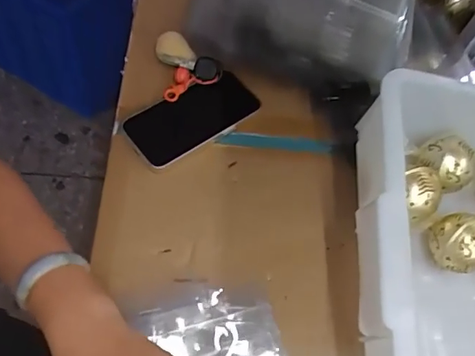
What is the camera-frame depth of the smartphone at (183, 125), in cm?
50.0
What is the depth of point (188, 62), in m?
0.504
